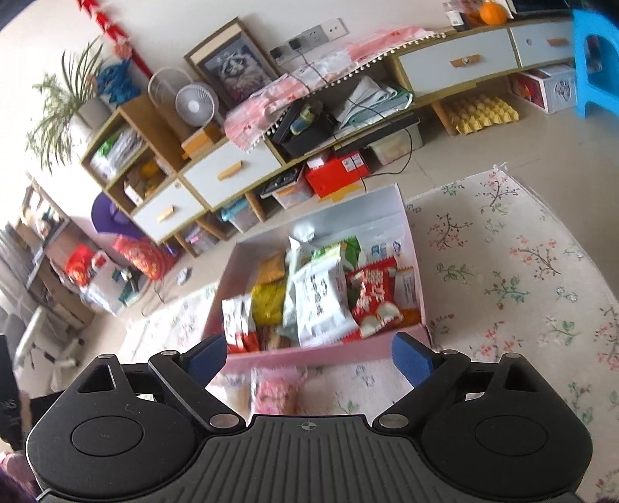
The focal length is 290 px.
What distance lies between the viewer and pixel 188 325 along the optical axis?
0.43m

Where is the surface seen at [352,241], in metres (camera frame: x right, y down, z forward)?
(0.046, -0.028, 0.314)

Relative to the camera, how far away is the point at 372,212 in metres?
0.36

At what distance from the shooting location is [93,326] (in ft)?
6.04

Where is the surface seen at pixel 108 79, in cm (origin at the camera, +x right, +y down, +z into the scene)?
(-89.1, -82.8, 83.7)

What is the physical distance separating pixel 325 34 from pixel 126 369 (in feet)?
4.15

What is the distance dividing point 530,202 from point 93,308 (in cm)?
245.8

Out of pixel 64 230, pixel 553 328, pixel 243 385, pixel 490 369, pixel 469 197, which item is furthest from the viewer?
pixel 64 230

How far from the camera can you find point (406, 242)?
0.30 m

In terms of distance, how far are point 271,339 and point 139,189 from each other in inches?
47.78

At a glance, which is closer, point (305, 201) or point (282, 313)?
point (282, 313)

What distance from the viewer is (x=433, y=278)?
271 mm

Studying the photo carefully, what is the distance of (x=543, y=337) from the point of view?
17.1 centimetres

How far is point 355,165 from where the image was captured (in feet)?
3.36

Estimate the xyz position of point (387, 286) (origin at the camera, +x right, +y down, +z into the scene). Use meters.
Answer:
(0.062, 0.016, 0.226)

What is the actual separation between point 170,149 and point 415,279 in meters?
1.14

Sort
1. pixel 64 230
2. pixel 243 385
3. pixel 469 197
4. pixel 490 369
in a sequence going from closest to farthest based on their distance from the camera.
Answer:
1. pixel 490 369
2. pixel 243 385
3. pixel 469 197
4. pixel 64 230

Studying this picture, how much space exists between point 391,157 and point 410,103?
24.7cm

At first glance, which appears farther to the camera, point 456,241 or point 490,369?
point 456,241

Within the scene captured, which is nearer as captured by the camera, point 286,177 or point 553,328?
point 553,328

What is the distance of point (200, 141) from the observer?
0.96 meters

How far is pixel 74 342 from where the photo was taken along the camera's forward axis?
1717mm

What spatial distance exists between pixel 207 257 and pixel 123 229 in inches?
19.62
